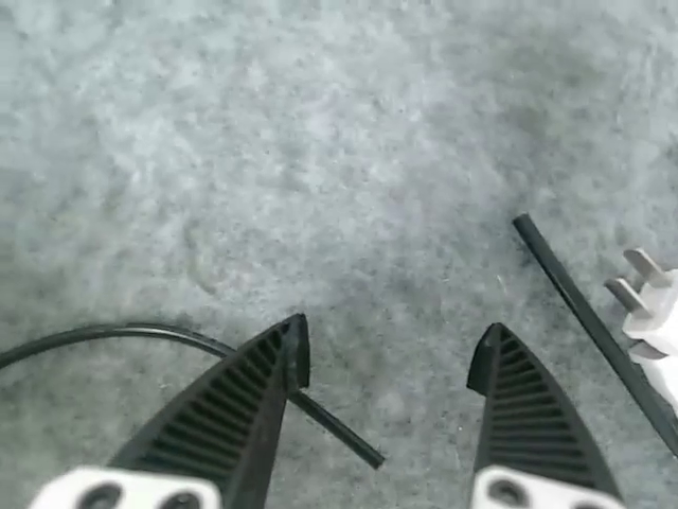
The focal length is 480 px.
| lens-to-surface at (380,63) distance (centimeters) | 13.7 |
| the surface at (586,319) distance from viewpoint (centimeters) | 14.5 |
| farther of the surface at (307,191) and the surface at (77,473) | surface at (307,191) |
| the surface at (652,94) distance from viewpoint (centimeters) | 15.0 |
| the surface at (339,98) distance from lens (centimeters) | 13.6 |
